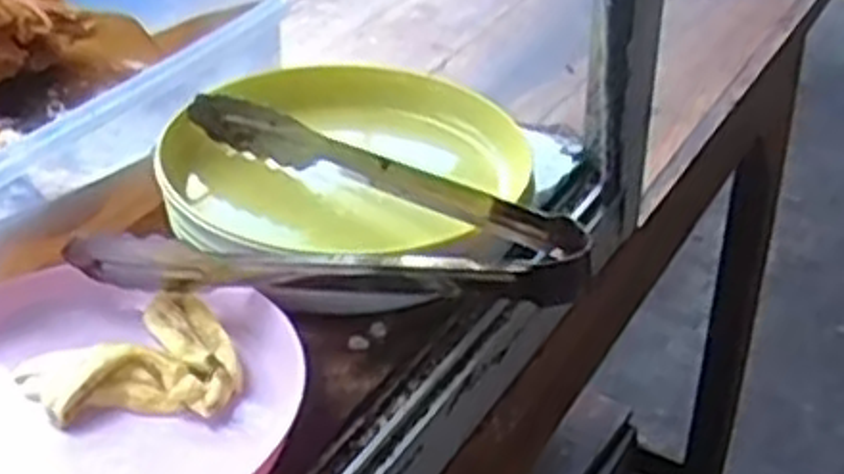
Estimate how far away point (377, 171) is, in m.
0.48
